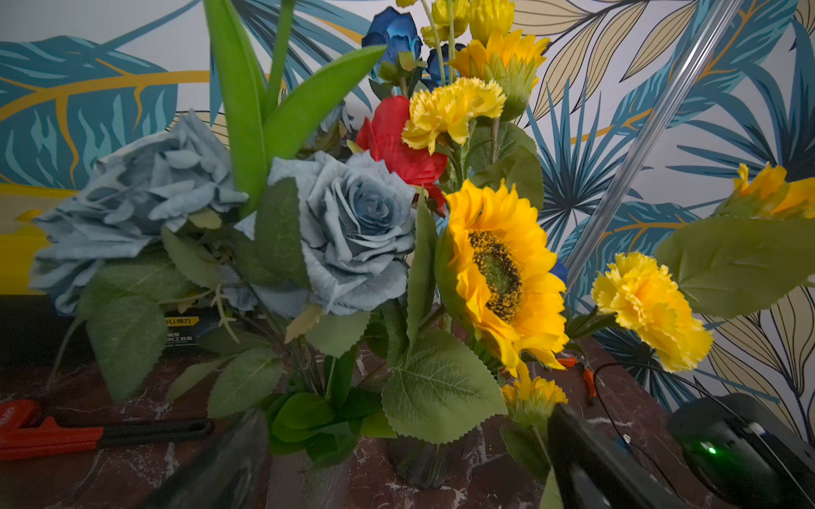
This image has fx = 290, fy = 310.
[request] Break down the path from the hand to the red rose @ [420, 168] into its three gripper-frame parts. Answer in a sentence.
[reply] 1.0 cm right, 4.5 cm up and 15.4 cm forward to get there.
[request] What lateral offset separates the big leaf @ [737, 262] from the gripper's fingertips? Tell me briefly.
[reply] Approximately 22.8 cm right.
[request] How far forward, along the gripper's axis, is the big leaf @ [737, 262] from the tips of the jaws? Tell me briefly.
[reply] 11.0 cm in the pointing direction.
